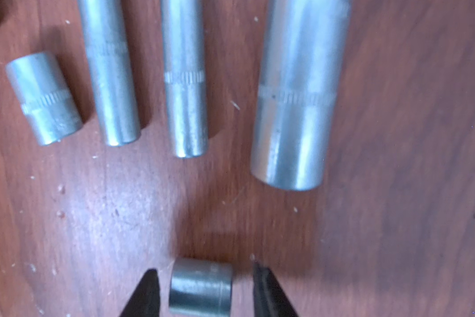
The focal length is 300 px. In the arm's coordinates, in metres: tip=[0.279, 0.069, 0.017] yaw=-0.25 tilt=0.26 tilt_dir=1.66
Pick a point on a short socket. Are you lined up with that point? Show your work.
Short socket: pixel (201, 289)
Going straight down, the gripper lands at: (214, 288)
Error right in the image ≈ -0.004 m
Error up in the image ≈ -0.001 m
Image right, in the arm's axes = (cos(yaw), sin(yaw)) = (cos(-0.25), sin(-0.25)) = (0.969, -0.247)
Image up, in the arm's axes = (-sin(yaw), cos(yaw)) = (0.247, 0.969)
Move = error right · image right + error up · image up = -0.004 · (0.969, -0.247) + (-0.001) · (0.247, 0.969) = (-0.004, 0.000) m
New position = tip + move = (0.279, 0.069) + (-0.004, 0.000) = (0.275, 0.069) m
Distance to move = √((-0.004)² + 0.000²) = 0.004 m
Lined up (within 0.02 m)? 0.004 < 0.02, so yes
